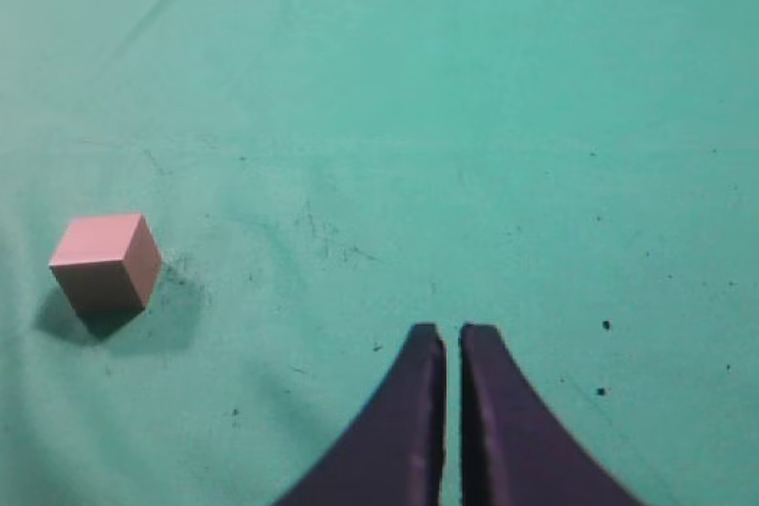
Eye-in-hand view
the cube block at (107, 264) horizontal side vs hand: left
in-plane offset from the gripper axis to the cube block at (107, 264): left by 5.4 inches and down by 3.2 inches
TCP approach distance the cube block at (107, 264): 6.2 inches
